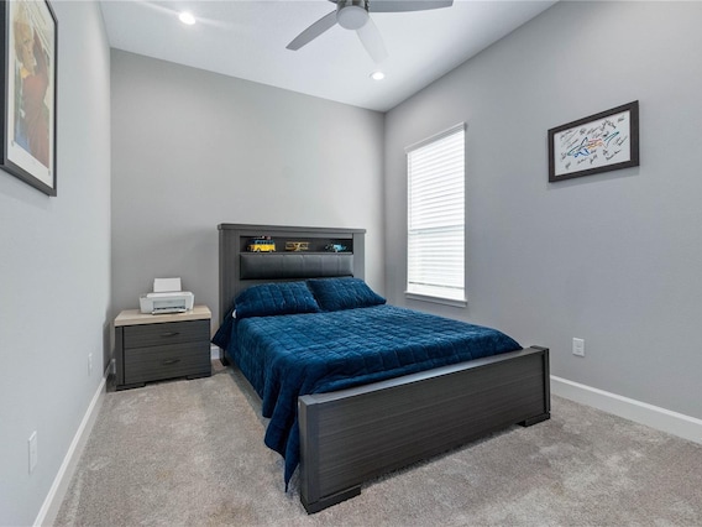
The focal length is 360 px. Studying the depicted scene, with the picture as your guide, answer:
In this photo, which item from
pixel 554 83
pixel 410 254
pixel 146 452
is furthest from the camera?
pixel 410 254

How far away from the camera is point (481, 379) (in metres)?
2.02

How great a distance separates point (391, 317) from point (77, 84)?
252 cm

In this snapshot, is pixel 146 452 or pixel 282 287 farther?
pixel 282 287

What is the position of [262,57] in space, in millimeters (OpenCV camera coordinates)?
(-828, -1931, 3409)

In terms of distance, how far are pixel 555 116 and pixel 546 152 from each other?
264 mm

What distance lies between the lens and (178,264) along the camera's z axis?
11.6 ft

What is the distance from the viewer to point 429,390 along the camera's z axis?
184 cm

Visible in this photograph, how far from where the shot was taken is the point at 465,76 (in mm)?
3506

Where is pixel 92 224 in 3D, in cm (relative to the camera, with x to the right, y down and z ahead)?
(-174, -26, 244)

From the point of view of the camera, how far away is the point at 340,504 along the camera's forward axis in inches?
61.3

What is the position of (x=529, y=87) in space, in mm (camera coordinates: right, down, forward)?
(1450, -1427, 2929)

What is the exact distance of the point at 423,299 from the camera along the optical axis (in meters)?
4.09

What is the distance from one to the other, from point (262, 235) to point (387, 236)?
1.67 meters

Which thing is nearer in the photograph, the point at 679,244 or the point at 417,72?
the point at 679,244

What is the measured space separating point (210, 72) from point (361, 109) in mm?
1793

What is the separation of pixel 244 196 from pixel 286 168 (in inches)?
22.6

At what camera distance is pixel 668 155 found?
2.15 m

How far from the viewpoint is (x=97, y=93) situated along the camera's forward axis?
8.61 feet

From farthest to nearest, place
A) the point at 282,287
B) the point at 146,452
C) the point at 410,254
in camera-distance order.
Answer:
the point at 410,254 > the point at 282,287 > the point at 146,452

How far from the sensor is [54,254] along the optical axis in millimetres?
1613

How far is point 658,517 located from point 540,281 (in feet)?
5.54

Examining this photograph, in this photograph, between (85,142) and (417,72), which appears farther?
(417,72)
